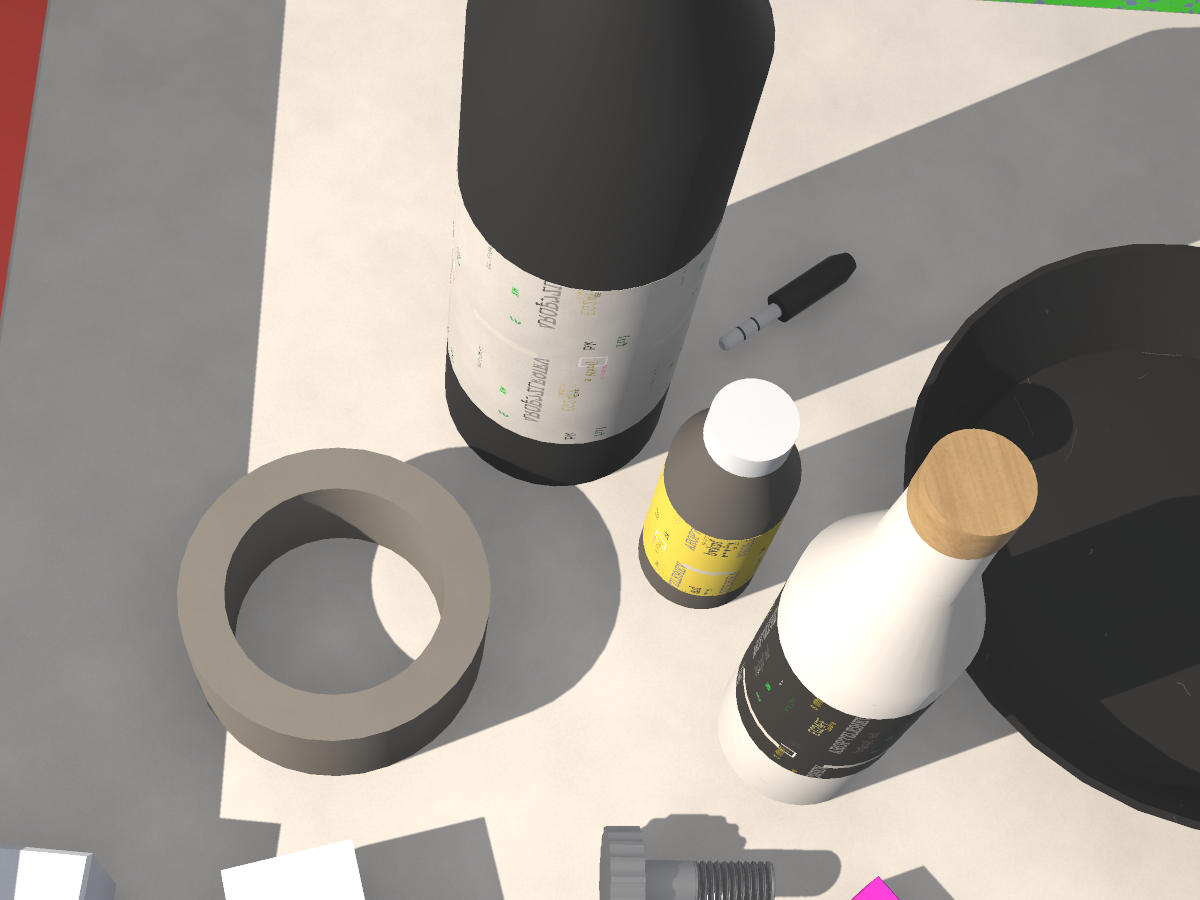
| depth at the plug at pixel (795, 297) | 72.8 cm |
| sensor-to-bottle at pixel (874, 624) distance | 51.0 cm |
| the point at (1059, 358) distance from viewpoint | 73.7 cm |
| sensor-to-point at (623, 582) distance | 68.3 cm |
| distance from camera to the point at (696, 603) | 67.6 cm |
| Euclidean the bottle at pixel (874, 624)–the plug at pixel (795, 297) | 24.6 cm |
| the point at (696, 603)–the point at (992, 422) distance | 14.9 cm |
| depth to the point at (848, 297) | 74.6 cm |
